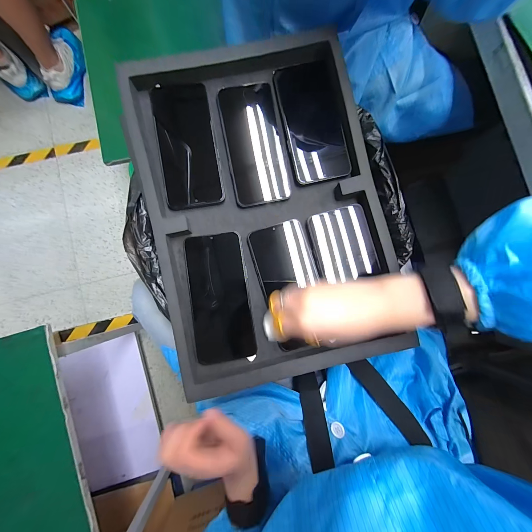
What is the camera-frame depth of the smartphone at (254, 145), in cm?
33.2
